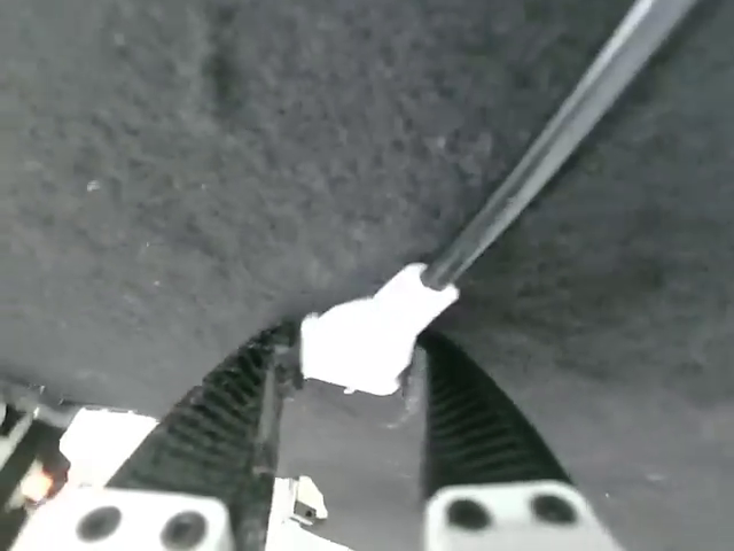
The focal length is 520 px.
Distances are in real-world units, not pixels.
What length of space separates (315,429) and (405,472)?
0.040 metres

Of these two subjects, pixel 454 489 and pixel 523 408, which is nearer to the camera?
pixel 454 489

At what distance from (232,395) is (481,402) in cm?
4.9

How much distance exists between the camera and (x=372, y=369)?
11.6cm

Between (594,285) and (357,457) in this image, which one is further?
(357,457)

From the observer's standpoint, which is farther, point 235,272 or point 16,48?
point 235,272

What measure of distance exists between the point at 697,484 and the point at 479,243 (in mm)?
110

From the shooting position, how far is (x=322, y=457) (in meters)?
0.209

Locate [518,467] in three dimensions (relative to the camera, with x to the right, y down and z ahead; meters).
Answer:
(0.023, 0.031, 0.085)

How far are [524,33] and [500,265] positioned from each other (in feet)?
0.138

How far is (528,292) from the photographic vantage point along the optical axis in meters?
0.097

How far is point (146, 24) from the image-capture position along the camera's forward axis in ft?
0.237

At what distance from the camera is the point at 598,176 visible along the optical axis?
7.3 centimetres

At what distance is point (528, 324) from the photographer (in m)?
0.104

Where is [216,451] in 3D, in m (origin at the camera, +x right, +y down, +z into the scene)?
(-0.028, 0.030, 0.089)

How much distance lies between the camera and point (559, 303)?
0.097m

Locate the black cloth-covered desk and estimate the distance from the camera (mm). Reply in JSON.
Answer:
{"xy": [173, 138], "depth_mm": 88}

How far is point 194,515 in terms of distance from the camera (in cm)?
7.6
